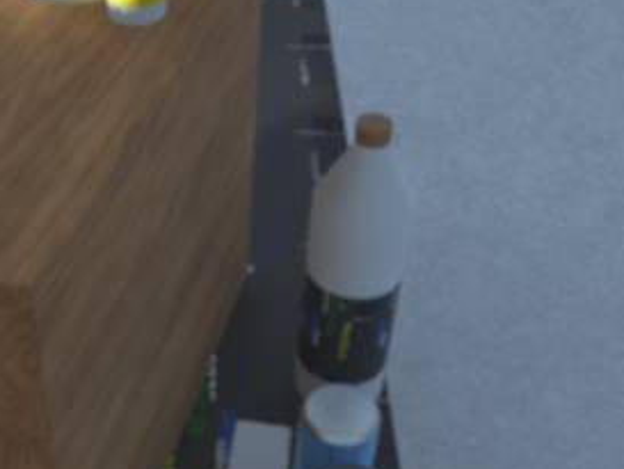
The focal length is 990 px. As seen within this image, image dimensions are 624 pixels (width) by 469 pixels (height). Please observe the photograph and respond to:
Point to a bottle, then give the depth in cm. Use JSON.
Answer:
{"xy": [355, 264], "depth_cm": 86.5}

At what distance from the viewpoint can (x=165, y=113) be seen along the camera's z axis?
0.687 metres

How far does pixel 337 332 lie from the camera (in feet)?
3.017

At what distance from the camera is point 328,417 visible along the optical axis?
82.4 centimetres

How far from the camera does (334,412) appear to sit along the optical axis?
82.9 centimetres
